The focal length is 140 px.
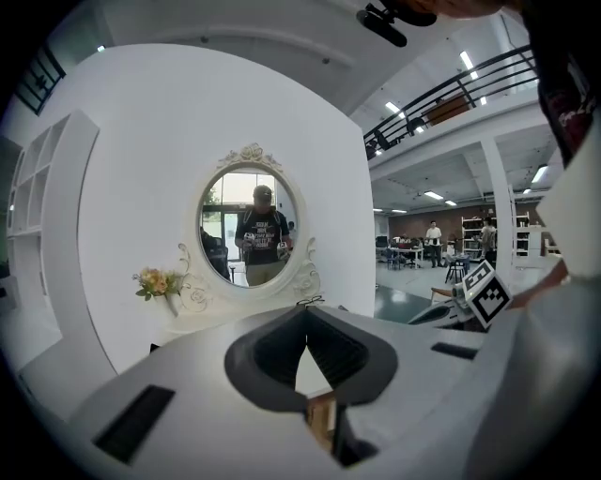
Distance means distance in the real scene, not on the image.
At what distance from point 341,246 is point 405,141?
296.9 cm

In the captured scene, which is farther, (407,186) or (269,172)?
(407,186)

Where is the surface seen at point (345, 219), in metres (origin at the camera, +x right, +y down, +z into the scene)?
(0.251, -0.109, 0.803)

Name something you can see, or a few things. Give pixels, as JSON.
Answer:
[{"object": "oval mirror", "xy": [251, 225]}]

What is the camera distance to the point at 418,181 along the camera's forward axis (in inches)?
118.60

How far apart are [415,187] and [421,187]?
265mm

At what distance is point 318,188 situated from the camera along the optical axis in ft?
2.40

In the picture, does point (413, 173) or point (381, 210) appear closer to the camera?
point (413, 173)

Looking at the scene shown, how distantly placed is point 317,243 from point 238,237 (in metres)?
0.39

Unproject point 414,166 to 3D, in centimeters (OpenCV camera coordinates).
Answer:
(225.0, -144.6, 221.2)

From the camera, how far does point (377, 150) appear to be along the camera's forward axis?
3.09 meters

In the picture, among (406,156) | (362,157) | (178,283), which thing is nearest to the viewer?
(178,283)

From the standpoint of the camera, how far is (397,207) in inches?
201.27

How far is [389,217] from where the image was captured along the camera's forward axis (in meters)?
5.57

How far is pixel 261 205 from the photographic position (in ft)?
2.09

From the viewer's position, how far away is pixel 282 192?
0.66 metres

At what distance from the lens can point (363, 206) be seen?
87.9 cm

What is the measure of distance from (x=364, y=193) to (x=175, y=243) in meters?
1.08
